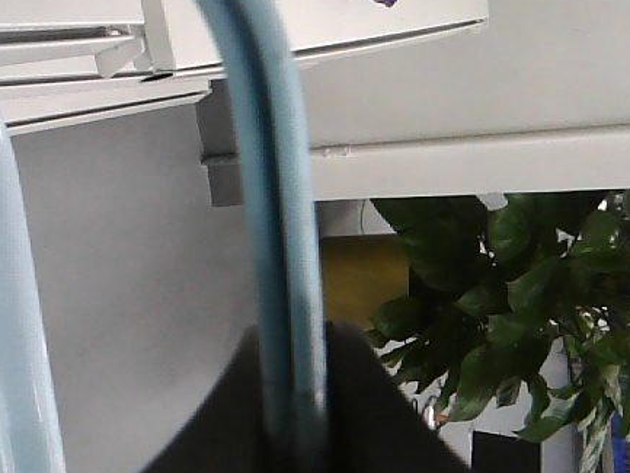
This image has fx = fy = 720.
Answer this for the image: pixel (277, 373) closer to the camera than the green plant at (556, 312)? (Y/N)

Y

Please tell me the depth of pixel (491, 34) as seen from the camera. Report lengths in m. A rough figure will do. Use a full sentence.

The range from the camera to pixel (491, 34) is 1.26 m.

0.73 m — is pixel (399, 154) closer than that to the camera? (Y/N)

N

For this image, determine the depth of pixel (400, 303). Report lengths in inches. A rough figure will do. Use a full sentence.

The camera is separated from pixel (400, 303) by 68 in.

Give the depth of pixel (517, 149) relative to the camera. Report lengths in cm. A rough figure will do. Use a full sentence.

Along the camera's viewing axis, pixel (517, 149) is 129 cm out.

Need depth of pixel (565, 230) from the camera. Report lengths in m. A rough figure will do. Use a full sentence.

The estimated depth of pixel (565, 230) from the camera is 1.63 m.

